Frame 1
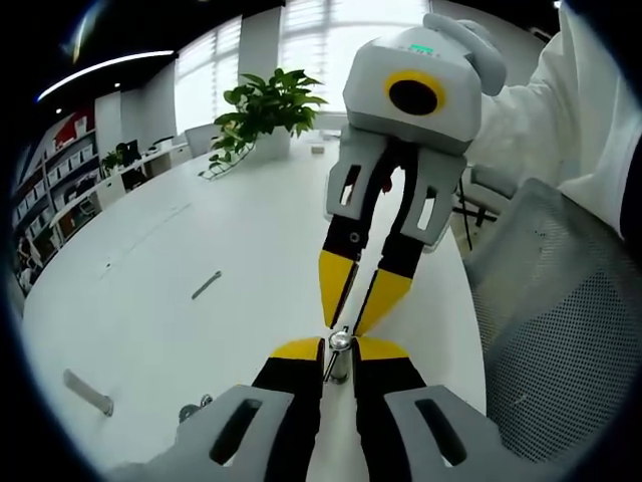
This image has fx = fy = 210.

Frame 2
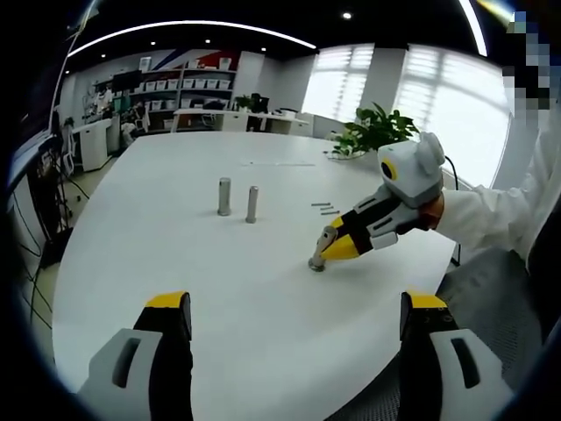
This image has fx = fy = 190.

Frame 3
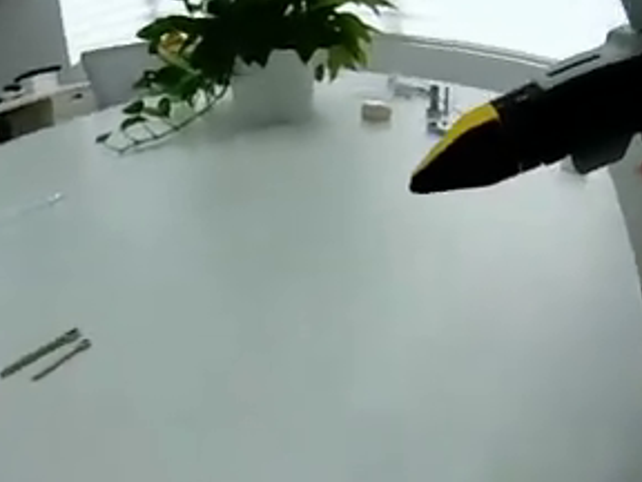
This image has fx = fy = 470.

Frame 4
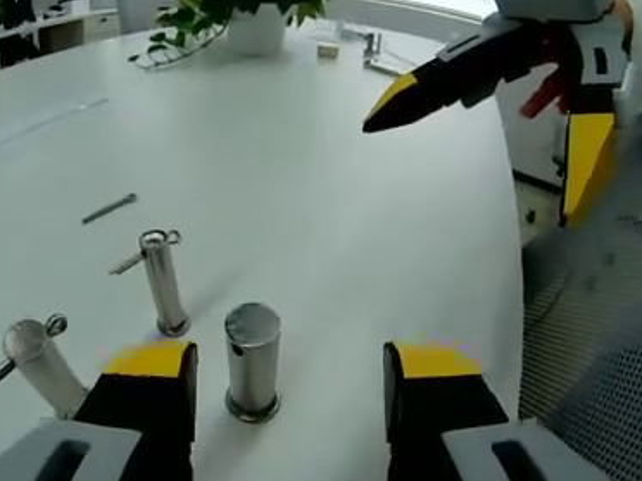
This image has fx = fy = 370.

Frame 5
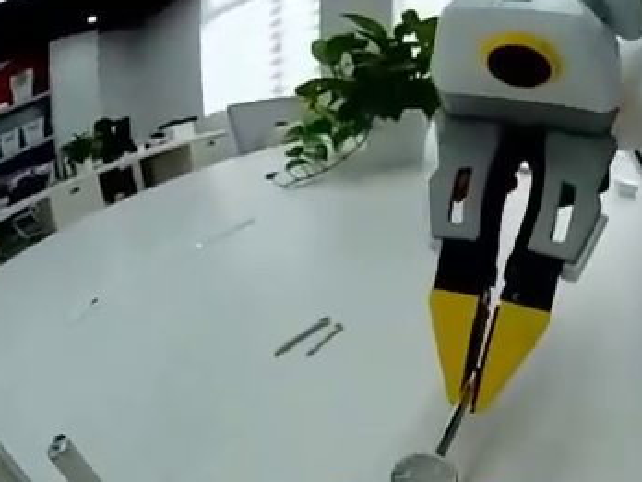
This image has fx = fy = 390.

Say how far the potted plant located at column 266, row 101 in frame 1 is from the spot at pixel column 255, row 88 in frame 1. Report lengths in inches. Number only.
4.8
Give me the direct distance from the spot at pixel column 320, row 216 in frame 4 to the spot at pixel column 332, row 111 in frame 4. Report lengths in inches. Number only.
10.0
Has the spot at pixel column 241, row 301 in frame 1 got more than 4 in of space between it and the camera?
Yes
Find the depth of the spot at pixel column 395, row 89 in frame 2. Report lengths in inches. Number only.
77.7
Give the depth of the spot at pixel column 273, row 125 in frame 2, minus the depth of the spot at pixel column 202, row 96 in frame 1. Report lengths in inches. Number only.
47.8
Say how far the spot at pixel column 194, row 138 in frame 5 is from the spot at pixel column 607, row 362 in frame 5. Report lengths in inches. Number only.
123.9
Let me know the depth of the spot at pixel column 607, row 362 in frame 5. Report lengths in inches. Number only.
7.9
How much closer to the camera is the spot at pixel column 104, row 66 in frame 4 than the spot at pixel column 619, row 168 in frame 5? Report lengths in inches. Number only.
10.5
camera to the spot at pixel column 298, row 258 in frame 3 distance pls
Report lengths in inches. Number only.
13.0
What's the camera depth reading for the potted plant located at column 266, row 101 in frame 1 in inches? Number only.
21.2
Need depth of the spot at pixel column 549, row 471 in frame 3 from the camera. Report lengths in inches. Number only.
6.7
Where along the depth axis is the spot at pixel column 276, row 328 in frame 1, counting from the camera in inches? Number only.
7.3
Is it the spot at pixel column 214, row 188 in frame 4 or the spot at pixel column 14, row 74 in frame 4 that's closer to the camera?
spot at pixel column 214, row 188 in frame 4
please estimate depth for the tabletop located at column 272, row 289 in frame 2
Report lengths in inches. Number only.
8.3
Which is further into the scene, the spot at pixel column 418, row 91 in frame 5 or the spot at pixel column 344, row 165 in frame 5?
spot at pixel column 344, row 165 in frame 5
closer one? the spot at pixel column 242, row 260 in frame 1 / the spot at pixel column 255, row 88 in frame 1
spot at pixel column 242, row 260 in frame 1
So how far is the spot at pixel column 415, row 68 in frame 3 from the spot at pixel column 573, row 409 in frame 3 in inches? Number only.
88.4
